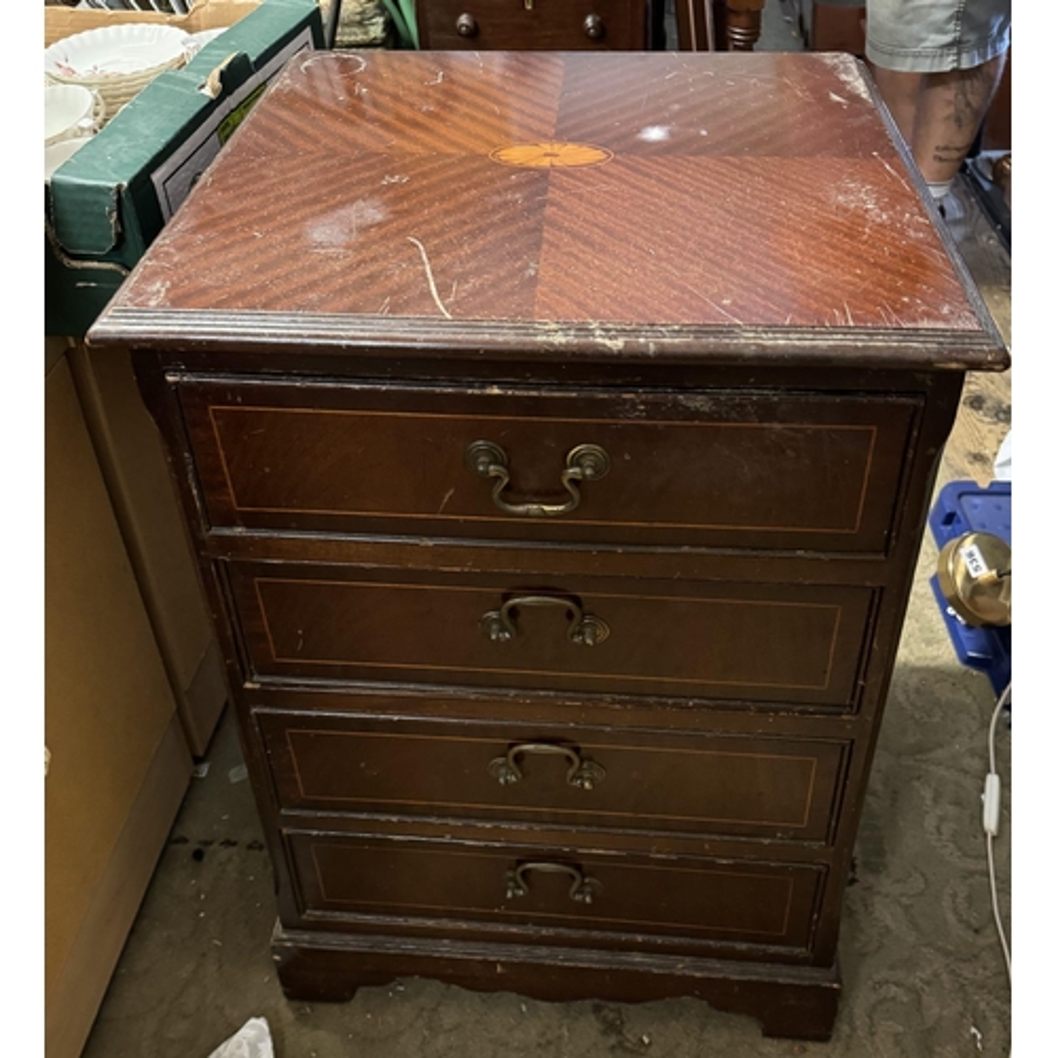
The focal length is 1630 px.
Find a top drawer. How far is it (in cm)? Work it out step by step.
Pixel: (549, 464)
Opposite edges: (193, 451), (898, 477)
Span in the image = √((898 − 193)² + (477 − 451)²) = 705 px
Real span ≈ 41.3 cm
Distance from the camera = focal length × real span ÷ span in the image = 1630 × 41.3 ÷ 705 = 95.5 cm
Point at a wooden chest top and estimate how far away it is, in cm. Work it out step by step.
Pixel: (563, 216)
Opposite edges: (183, 210), (932, 223)
Span in the image = √((932 − 183)² + (223 − 210)²) = 749 px
Real span ≈ 45.7 cm
Distance from the camera = focal length × real span ÷ span in the image = 1630 × 45.7 ÷ 749 = 99.5 cm
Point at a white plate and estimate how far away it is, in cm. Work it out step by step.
Pixel: (115, 51)
Opposite edges: (45, 62), (185, 41)
Span in the image = √((185 − 45)² + (62 − 41)²) = 142 px
Real span ≈ 11.6 cm
Distance from the camera = focal length × real span ÷ span in the image = 1630 × 11.6 ÷ 142 = 133.2 cm
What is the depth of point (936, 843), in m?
1.346
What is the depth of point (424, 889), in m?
1.184
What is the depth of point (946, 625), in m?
1.530
